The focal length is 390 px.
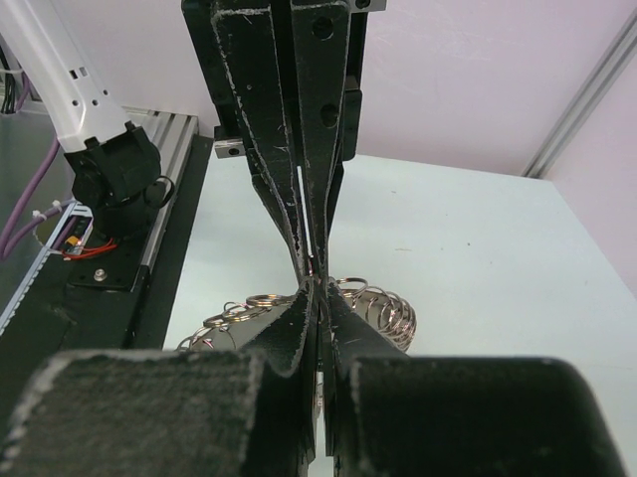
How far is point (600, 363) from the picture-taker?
1.692 ft

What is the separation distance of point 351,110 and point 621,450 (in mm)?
502

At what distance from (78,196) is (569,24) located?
794 mm

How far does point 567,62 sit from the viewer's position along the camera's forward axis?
0.697 metres

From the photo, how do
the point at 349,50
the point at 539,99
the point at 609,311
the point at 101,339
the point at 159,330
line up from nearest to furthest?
the point at 349,50 → the point at 101,339 → the point at 159,330 → the point at 609,311 → the point at 539,99

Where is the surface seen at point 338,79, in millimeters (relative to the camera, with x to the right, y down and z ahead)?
(6, -64, 152)

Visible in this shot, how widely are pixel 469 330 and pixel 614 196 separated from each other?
401 millimetres

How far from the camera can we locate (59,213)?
0.524 metres

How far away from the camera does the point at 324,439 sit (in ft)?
0.207

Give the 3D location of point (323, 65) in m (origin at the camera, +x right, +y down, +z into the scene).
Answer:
(0.000, -0.067, 0.147)

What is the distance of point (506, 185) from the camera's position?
0.780 m

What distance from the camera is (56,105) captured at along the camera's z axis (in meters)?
0.378

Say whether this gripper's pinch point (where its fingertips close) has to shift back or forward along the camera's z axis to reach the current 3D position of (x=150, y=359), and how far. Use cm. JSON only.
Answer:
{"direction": "back", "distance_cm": 11.5}

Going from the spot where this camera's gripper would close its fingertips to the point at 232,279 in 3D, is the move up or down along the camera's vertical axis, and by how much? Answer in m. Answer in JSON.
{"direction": "down", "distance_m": 0.033}

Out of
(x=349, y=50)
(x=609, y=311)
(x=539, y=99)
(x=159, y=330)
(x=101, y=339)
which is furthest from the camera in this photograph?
(x=539, y=99)

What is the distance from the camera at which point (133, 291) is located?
0.458 m

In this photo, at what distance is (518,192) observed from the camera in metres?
0.770

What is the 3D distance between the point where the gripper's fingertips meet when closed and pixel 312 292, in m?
0.028

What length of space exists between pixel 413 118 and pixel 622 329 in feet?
1.634

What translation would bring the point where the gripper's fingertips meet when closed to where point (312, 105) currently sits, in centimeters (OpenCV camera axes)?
(-0.3, -7.1, 0.5)

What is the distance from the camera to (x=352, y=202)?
0.655 meters

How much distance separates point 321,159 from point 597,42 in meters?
0.768

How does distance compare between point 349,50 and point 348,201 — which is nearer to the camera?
point 349,50

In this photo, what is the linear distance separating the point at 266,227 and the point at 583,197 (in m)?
0.604

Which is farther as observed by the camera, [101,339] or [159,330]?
[159,330]

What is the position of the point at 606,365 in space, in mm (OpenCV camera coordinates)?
(381, 167, 516)

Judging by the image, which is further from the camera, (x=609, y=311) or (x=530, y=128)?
(x=530, y=128)
